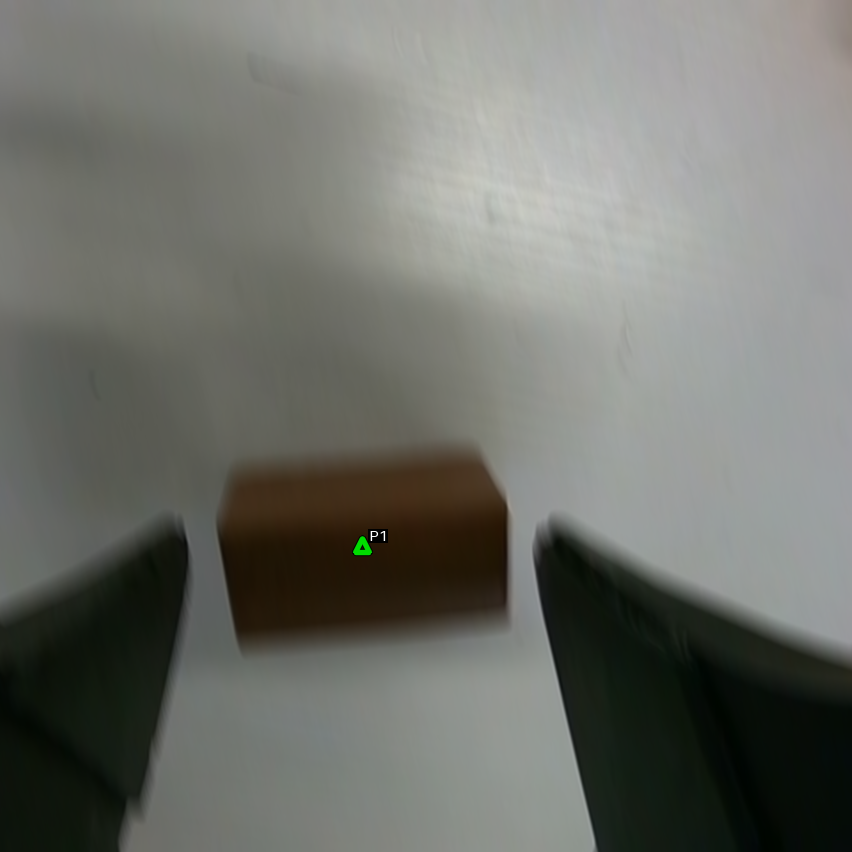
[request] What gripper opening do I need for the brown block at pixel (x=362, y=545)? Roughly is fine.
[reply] Around 4 cm, I'd say.
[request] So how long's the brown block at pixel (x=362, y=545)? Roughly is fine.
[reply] About 6 cm.
